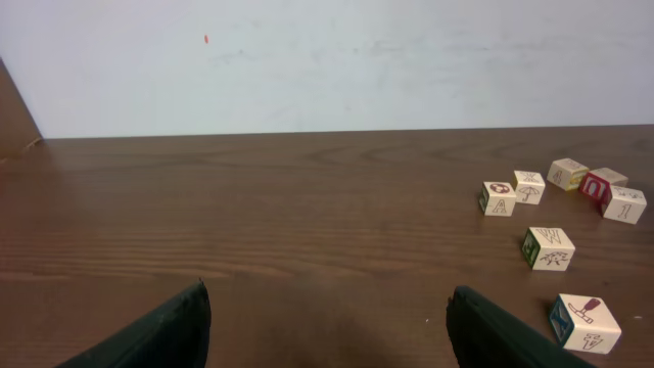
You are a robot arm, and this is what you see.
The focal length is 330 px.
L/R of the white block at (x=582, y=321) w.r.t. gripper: right
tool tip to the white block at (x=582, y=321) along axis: 9.9 centimeters
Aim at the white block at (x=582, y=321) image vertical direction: down
